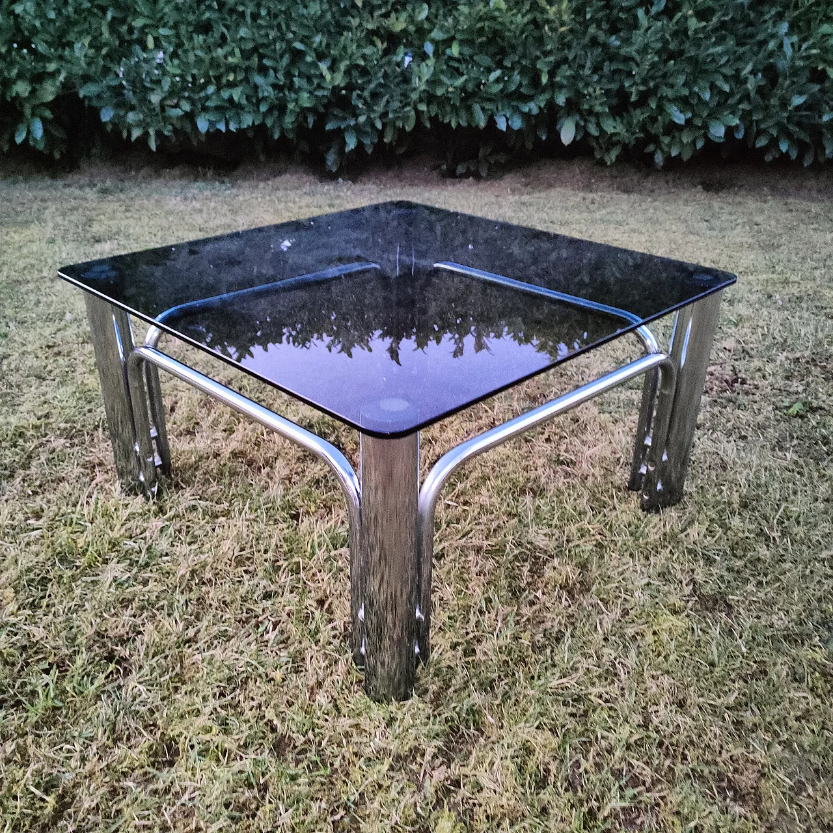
What distance is the chrome tubular leg at pixel (386, 565) from the camera at?
~142 cm
The curved chrome tube at pixel (499, 439) is it farther from camera than the dark tinted glass at pixel (394, 302)?
no
Estimate the distance between the camera and pixel (474, 481).
~209 cm
Which of the two, pixel (802, 569) or pixel (370, 524), is further from the camera?
pixel (802, 569)
